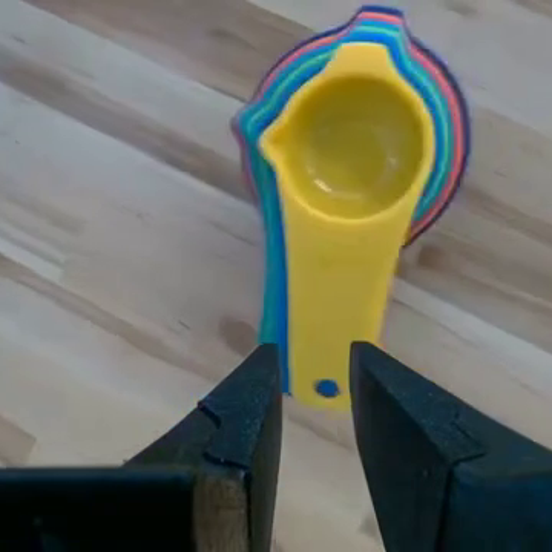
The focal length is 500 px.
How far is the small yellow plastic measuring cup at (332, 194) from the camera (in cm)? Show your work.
Physical span ≈ 10.9 cm
Opposite edges: (288, 336), (380, 45)
Span in pixels = sqrt((380 - 288)^2 + (336 - 45)^2) = 305 px
Distance from the camera = focal length * physical span / span in pixels = 500 * 10.9 / 305 = 17.9 cm
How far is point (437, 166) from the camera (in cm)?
17.4
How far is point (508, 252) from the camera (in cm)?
23.7
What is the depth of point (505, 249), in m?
0.237
